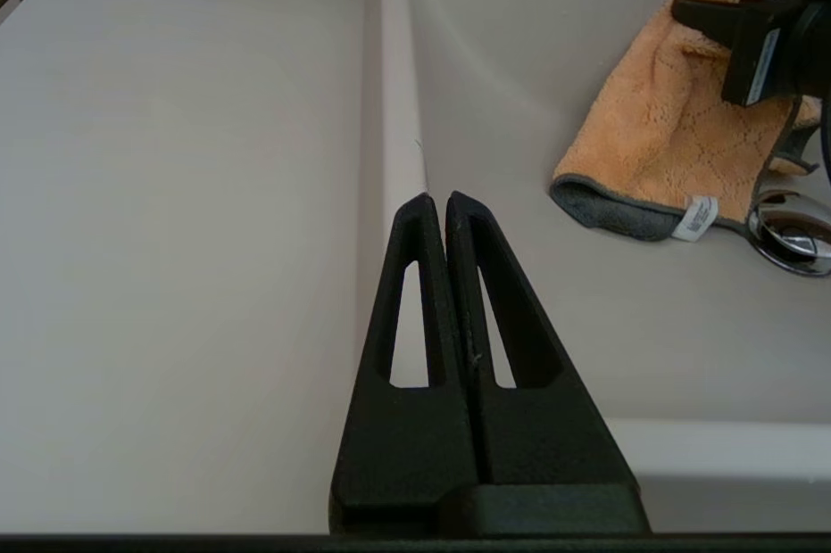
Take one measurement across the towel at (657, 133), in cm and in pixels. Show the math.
Physical span ≈ 12.3 cm
Edge pixels: (600, 92), (751, 201)
Span in pixels = √((751 − 600)² + (201 − 92)²) = 186 px
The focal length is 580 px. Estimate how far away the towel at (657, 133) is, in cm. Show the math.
Distance = focal length × physical span / span in pixels = 580 × 12.3 / 186 = 38.4 cm
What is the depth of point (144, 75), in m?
0.331
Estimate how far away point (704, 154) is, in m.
0.365
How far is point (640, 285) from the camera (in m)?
0.351
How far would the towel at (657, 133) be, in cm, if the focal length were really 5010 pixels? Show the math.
Distance = focal length × physical span / span in pixels = 5010 × 12.3 / 186 = 331.3 cm
